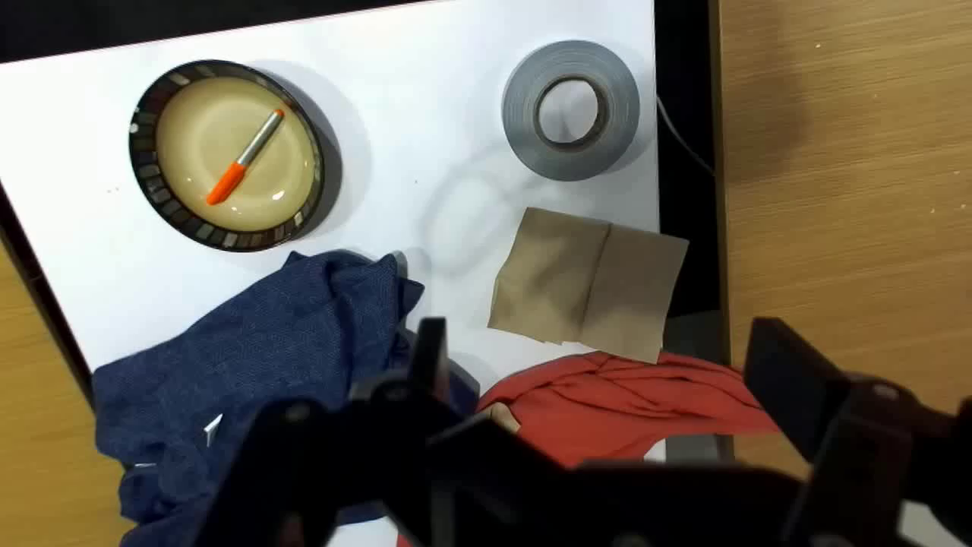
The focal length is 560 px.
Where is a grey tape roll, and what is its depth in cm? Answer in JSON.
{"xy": [572, 111], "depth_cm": 64.8}
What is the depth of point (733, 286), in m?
0.738
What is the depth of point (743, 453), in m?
0.826
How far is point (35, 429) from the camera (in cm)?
74.9
